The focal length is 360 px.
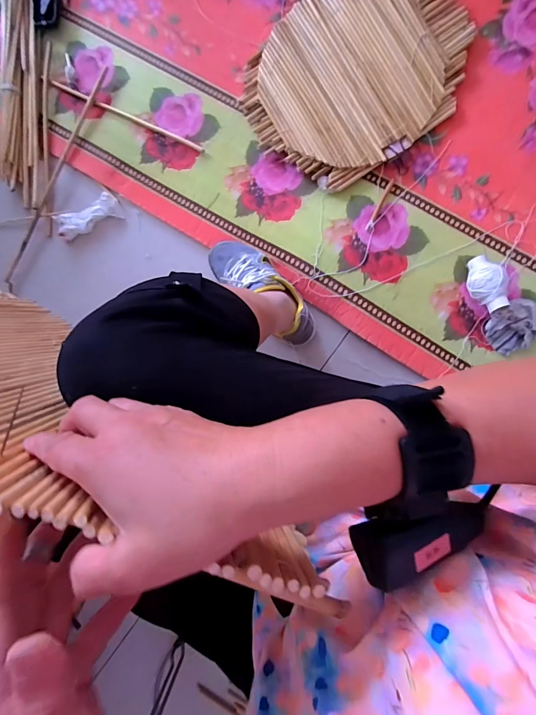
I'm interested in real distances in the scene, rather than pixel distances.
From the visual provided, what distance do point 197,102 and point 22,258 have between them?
1.620 ft

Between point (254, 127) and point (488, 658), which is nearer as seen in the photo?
point (488, 658)

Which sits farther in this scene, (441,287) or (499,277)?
(441,287)

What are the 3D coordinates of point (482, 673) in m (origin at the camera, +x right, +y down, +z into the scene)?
(0.089, 0.131, 0.151)

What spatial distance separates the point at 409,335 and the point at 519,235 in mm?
272

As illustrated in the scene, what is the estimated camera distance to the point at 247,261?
0.662 meters

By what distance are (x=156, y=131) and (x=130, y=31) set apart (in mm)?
221

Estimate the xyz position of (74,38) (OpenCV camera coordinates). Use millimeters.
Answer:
(-409, -674, 769)

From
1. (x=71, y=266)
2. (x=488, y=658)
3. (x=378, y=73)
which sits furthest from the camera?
(x=71, y=266)

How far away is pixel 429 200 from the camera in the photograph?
0.680 metres

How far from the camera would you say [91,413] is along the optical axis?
20.8cm

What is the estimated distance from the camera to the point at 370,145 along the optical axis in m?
0.674

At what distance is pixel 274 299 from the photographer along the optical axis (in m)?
0.595

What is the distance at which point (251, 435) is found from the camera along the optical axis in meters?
0.178

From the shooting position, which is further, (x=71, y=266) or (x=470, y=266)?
(x=71, y=266)

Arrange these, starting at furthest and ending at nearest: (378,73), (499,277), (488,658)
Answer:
1. (378,73)
2. (499,277)
3. (488,658)

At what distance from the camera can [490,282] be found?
2.007 ft

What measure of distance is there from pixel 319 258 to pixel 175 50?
528 millimetres

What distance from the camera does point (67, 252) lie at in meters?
0.775

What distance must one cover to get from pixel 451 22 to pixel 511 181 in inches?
12.21

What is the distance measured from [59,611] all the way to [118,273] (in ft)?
2.141

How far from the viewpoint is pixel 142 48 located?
2.457ft

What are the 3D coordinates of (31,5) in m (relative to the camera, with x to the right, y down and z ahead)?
(-0.495, -0.736, 0.761)
